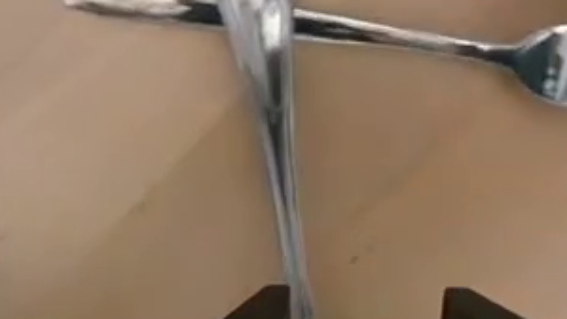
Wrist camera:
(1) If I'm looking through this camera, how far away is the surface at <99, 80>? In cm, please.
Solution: The surface at <99, 80> lies at roughly 16.6cm from the camera.
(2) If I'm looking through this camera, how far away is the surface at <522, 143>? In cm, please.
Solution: The surface at <522, 143> lies at roughly 17.8cm from the camera.
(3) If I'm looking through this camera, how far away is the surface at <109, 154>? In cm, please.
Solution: The surface at <109, 154> lies at roughly 17.0cm from the camera.
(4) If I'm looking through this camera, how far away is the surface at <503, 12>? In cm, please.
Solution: The surface at <503, 12> lies at roughly 17.0cm from the camera.
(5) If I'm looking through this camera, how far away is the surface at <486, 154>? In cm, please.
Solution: The surface at <486, 154> lies at roughly 17.8cm from the camera.
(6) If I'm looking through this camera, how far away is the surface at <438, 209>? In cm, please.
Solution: The surface at <438, 209> lies at roughly 18.0cm from the camera.
